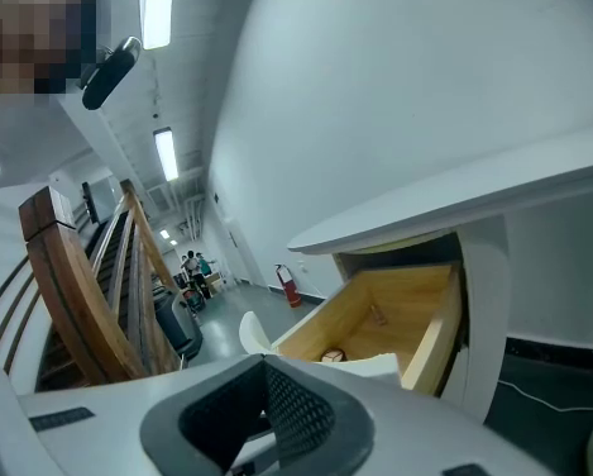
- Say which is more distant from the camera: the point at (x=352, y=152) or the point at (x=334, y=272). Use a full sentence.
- Checking the point at (x=352, y=152) against the point at (x=334, y=272), the farther from the camera turns out to be the point at (x=334, y=272).
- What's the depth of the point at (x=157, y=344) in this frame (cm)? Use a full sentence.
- As far as I can tell, the point at (x=157, y=344) is 101 cm from the camera.
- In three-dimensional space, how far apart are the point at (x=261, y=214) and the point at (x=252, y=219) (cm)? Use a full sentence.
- In the real scene, the point at (x=261, y=214) and the point at (x=252, y=219) are separated by 29 cm, point to point.
